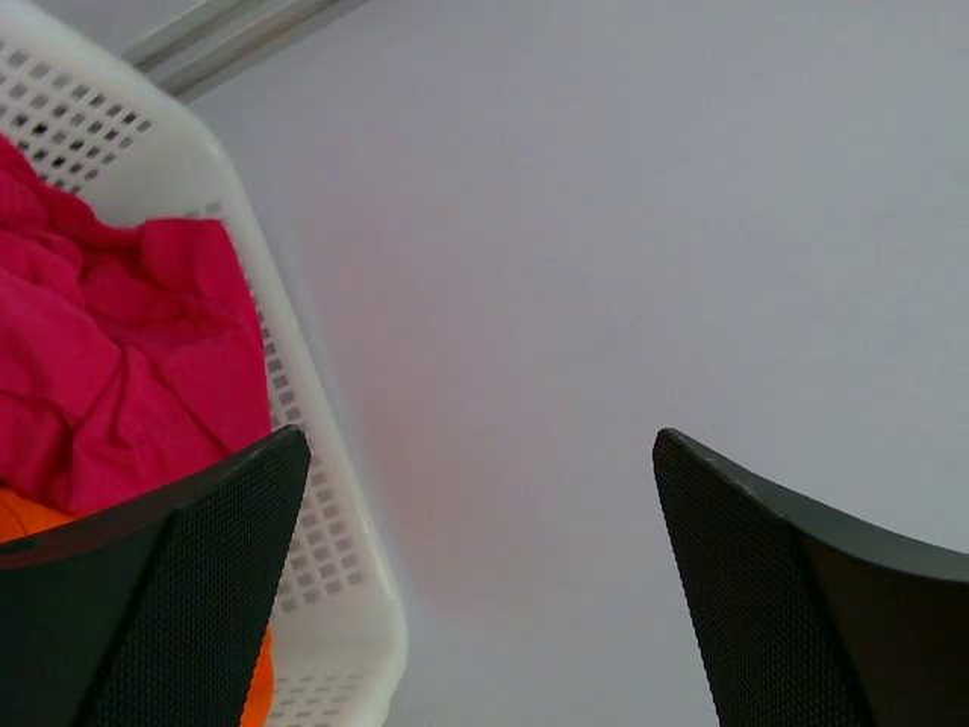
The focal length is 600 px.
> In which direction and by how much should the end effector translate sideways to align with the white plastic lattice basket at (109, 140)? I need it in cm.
20.1 cm left
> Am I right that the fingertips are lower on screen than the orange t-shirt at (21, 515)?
no
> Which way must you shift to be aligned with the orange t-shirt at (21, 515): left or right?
left
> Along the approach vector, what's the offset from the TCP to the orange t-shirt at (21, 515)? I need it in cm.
approx. 1.6 cm
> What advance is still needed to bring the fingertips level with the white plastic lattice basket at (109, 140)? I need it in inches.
approx. 8.3 in
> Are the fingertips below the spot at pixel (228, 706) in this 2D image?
no
